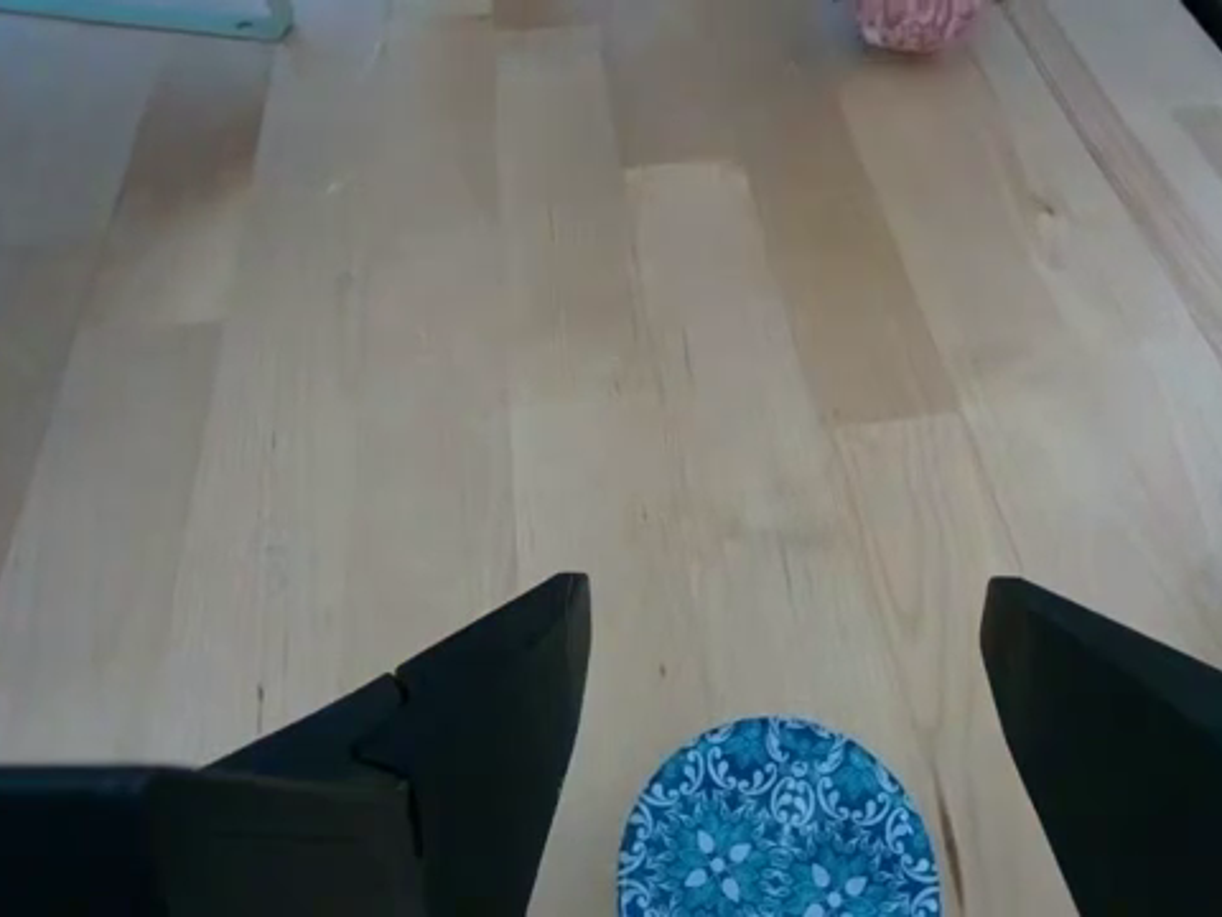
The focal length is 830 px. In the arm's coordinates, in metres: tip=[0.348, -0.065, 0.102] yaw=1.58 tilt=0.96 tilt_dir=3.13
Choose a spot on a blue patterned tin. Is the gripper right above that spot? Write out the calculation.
Blue patterned tin: pixel (780, 821)
Going straight down, the gripper lands at: (748, 762)
Gap right in the picture ≈ 0.006 m
Gap up in the picture ≈ -0.011 m
Picture right, in the arm's axes = (cos(yaw), sin(yaw)) = (cos(1.58), sin(1.58)) = (-0.009, 1.000)
Picture up, in the arm's axes = (-sin(yaw), cos(yaw)) = (-1.000, -0.009)
Move = gap right · picture right + gap up · picture up = 0.006 · (-0.009, 1.000) + (-0.011) · (-1.000, -0.009) = (0.011, 0.006) m
Goal = tip + move = (0.348, -0.065) + (0.011, 0.006) = (0.359, -0.059) m
Distance to move = √(0.011² + 0.006²) = 0.013 m
Lined up (within 0.02 m)? 0.013 < 0.02, so yes
